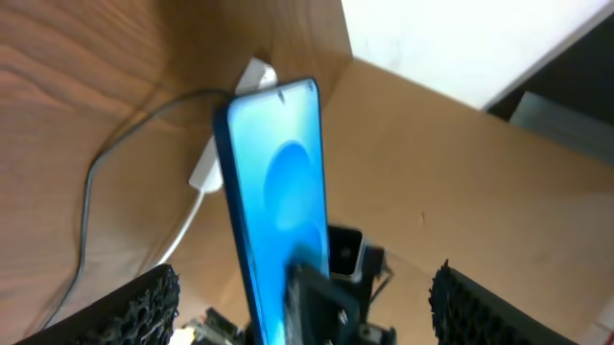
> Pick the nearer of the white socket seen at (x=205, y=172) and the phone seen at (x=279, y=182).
The phone.
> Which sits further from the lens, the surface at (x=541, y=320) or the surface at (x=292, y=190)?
The surface at (x=541, y=320).
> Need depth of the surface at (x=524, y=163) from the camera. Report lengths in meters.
~0.709 meters.
